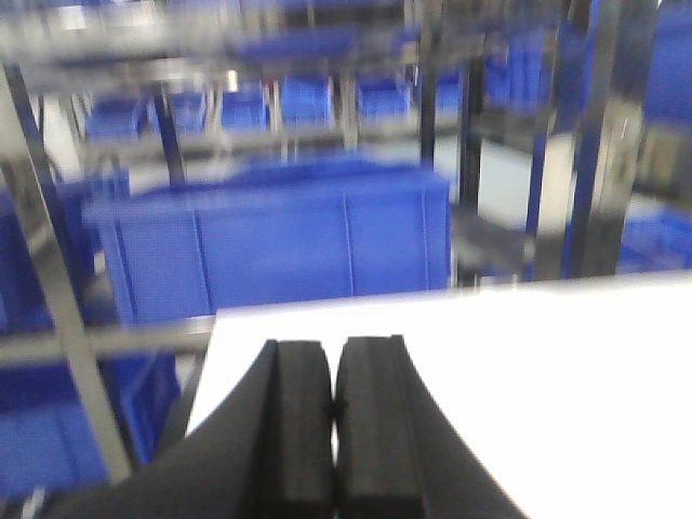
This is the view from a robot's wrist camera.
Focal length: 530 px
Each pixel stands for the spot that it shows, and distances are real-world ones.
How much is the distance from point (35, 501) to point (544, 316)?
Looks like 97.8cm.
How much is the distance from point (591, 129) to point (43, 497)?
Looks like 111.8cm.
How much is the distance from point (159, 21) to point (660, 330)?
Looks like 61.1cm.
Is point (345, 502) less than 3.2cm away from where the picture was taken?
no
